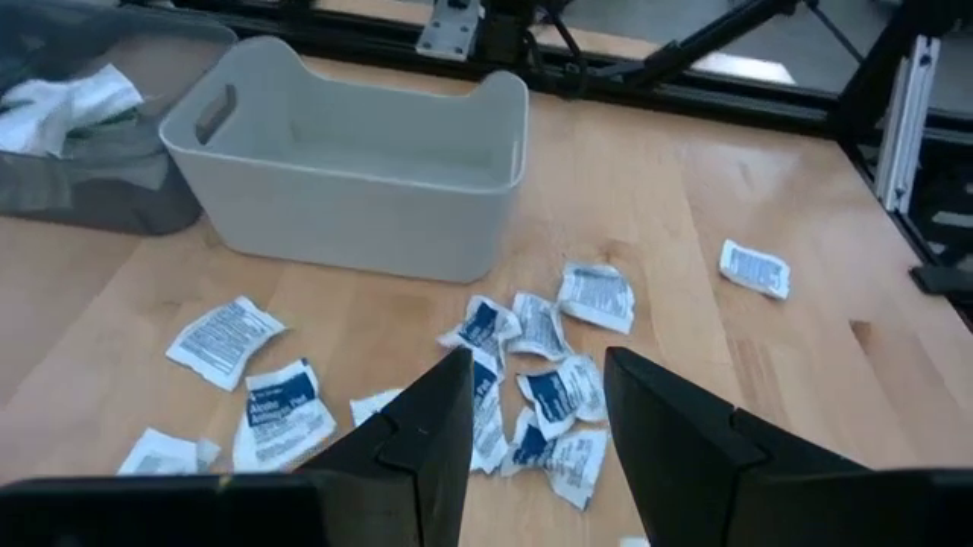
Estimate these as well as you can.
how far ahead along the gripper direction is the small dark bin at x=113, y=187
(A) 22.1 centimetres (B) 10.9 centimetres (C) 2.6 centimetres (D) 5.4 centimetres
A
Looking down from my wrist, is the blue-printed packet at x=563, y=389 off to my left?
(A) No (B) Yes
A
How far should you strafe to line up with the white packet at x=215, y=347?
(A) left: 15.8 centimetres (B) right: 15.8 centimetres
A
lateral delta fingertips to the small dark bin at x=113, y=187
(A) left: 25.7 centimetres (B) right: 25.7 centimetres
A
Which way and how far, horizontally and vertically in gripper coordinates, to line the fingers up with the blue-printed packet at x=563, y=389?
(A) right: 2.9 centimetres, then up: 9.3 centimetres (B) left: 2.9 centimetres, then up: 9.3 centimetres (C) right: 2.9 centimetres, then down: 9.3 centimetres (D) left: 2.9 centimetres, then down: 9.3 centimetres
C
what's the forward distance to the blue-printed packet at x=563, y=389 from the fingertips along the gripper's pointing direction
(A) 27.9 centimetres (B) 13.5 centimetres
B
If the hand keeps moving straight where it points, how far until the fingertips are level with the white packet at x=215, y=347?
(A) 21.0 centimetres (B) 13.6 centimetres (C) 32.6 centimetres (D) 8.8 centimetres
B
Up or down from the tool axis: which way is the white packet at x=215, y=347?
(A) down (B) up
A
